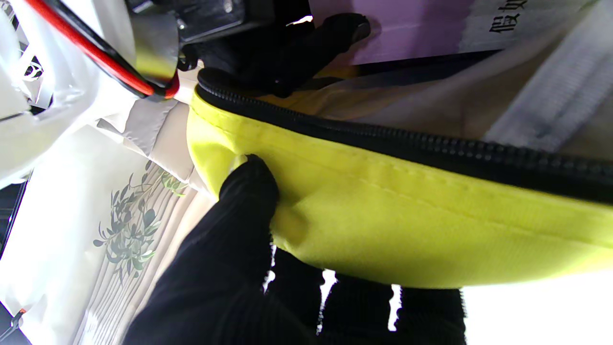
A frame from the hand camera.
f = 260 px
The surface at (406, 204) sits 0.08 m from the camera.
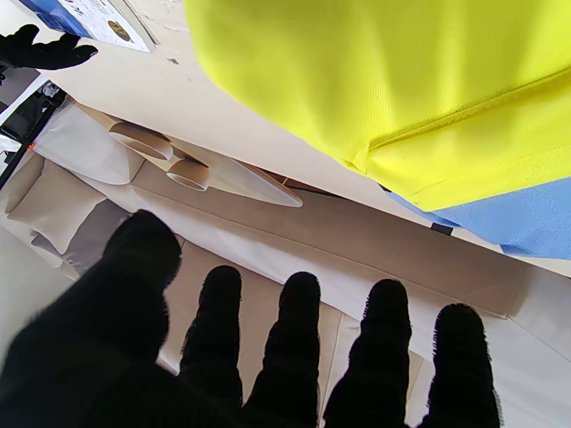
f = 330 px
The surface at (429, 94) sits 0.15 m from the camera.
